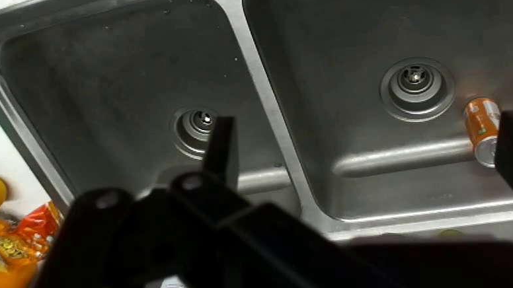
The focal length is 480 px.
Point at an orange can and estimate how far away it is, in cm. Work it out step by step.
Pixel: (481, 113)
Endpoints: (481, 97), (481, 164)
Apparent size = 164 - 97 = 67 px
Real size ≈ 9.9 cm
Depth = focal length · real size / apparent size = 480 · 9.9 / 67 = 70.9 cm
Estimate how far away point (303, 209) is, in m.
0.74
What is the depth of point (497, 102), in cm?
71.8
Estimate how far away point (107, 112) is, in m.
0.84
